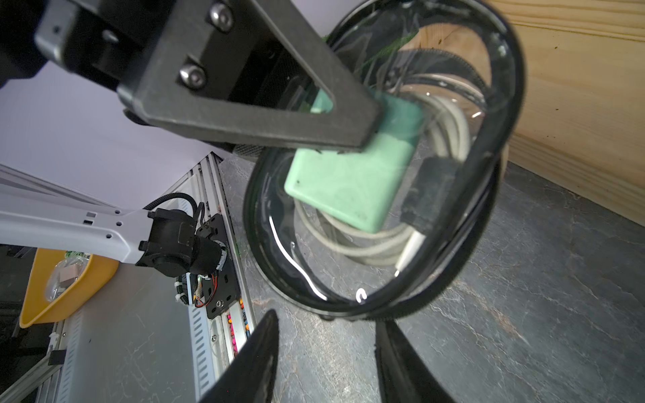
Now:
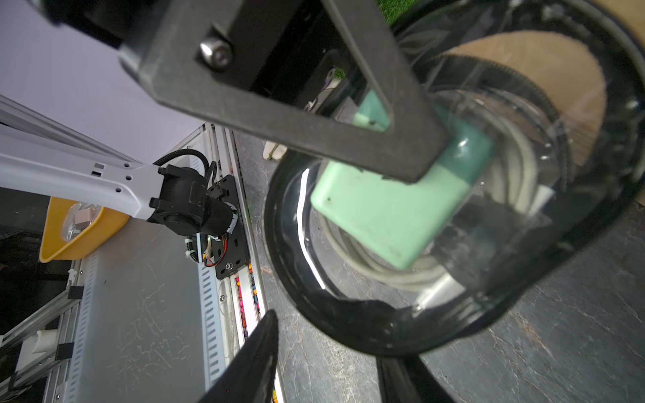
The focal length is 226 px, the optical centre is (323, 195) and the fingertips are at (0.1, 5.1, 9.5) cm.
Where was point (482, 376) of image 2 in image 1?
[470, 375]
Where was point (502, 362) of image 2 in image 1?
[485, 358]
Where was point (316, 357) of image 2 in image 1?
[312, 385]
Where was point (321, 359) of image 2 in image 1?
[317, 386]
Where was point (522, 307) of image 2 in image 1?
[495, 301]
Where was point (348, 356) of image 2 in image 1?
[342, 378]
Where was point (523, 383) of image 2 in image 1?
[507, 376]
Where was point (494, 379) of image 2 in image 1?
[481, 377]
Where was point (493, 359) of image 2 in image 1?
[478, 357]
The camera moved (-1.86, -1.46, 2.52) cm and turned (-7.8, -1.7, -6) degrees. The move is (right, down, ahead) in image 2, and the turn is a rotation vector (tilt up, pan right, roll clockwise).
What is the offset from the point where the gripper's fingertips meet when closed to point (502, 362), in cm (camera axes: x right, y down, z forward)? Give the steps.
In image 1: (485, 358)
Lens distortion: small, but non-square pixels can throw off triangulation
Depth by eye ≈ 23.2 cm
Right of the camera ≈ 18.3 cm
Down from the camera ≈ 16.0 cm
Offset = (right, down, depth) - fingertips = (18.3, 16.0, 23.2) - (0.1, 5.1, 9.5) = (18.2, 10.9, 13.7) cm
Between the fingers? no
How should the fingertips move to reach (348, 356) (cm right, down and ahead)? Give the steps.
In image 1: (342, 378)
Lens distortion: small
Corrected for the turn = (342, 378) rotated by (7.8, 1.7, 6) degrees = (331, 333)
Disparity in y = 333 - 356 = -23 px
Pixels from centre = 333 - 195 = 138 px
Depth = (focal length × move down - pixels from centre × move ahead) / disparity = (226 × (-1.46) - 138 × 2.52) / (-23) = (-329.96 - 347.76) / (-23) = -677.72 / (-23) = 29.5 cm
Right of the camera ≈ 3.2 cm
Down from the camera ≈ 19.6 cm
Offset = (right, down, depth) - fingertips = (3.2, 19.6, 29.5) - (0.1, 5.1, 9.5) = (3.1, 14.5, 20.0) cm
Between the fingers? no
